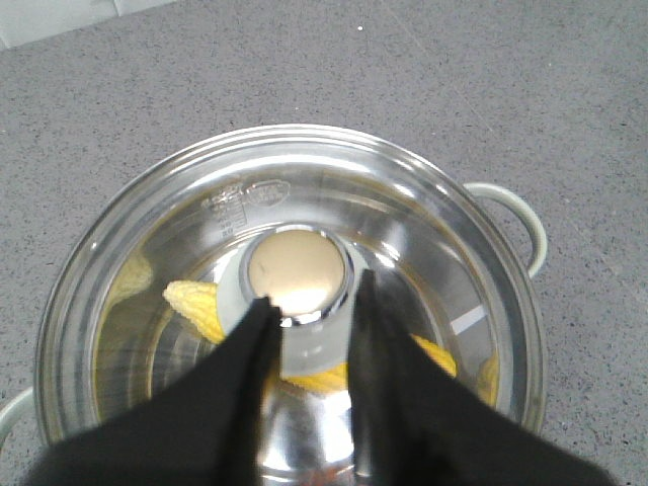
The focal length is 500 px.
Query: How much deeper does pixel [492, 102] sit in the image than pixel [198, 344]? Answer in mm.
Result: Roughly 205 mm farther from the camera.
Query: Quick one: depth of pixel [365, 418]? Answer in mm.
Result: Its depth is about 104 mm.
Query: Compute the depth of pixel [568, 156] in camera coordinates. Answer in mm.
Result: Somewhere near 483 mm.
